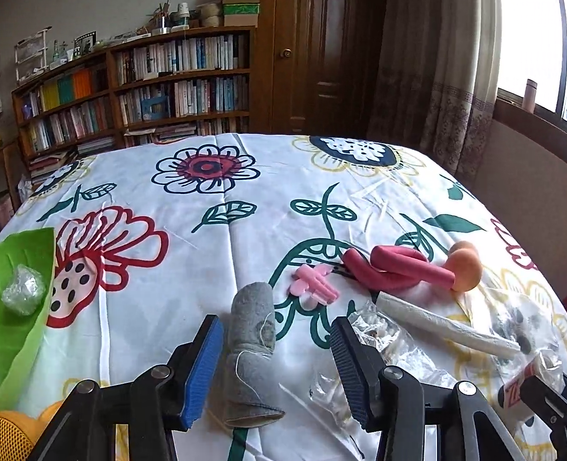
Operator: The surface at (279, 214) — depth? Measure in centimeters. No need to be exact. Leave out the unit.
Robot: 27
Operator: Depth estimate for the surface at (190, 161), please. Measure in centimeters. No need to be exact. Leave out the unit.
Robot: 36
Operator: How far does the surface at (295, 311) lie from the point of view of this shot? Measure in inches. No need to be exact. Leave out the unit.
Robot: 7
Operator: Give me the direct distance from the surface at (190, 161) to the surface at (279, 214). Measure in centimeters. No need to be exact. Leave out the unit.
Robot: 19
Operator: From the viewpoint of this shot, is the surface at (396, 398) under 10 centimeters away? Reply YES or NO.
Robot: YES
